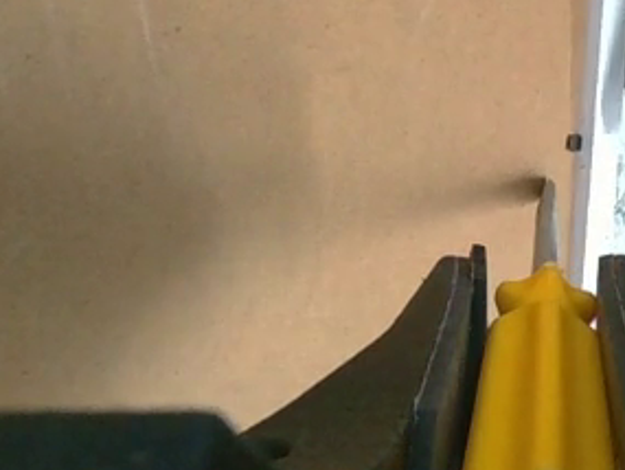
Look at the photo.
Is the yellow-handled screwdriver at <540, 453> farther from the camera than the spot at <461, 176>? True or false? false
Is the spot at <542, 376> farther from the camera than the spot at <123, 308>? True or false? false
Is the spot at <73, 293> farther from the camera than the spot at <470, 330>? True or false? true
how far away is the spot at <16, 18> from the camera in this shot roughly 12.3 cm
